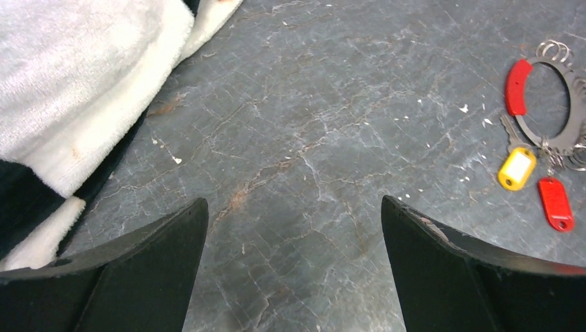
How far is the red key tag at <552, 191> located from the yellow key at <517, 167>?
a) 2.0 cm
b) 3.4 cm
c) 1.2 cm
b) 3.4 cm
What gripper opening do I need for the yellow key?
a) 8.5 cm
b) 4.4 cm
c) 2.3 cm
d) 1.2 cm
c) 2.3 cm
